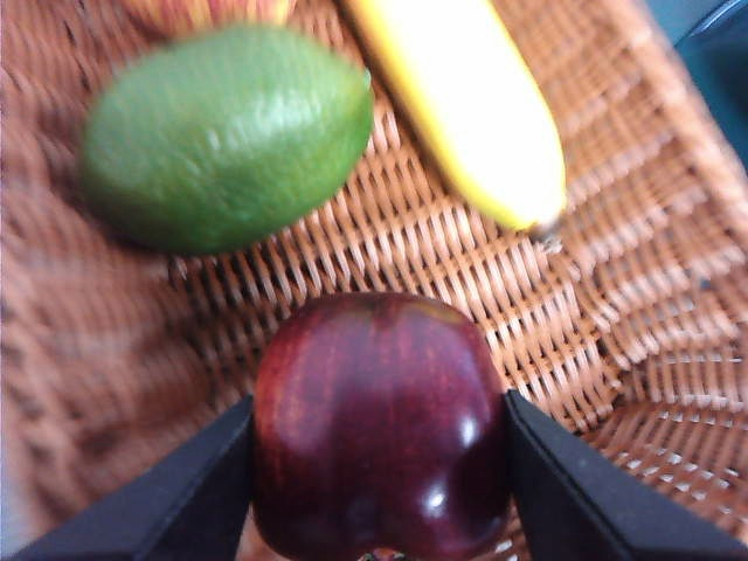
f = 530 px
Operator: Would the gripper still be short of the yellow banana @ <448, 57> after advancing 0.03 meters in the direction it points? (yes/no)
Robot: Yes.
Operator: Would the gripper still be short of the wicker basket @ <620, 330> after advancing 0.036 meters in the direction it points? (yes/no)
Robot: Yes.
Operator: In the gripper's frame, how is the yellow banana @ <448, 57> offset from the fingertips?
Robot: Right by 1.9 centimeters, up by 7.8 centimeters, forward by 7.4 centimeters.
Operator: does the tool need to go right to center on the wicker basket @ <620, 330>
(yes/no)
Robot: Yes.
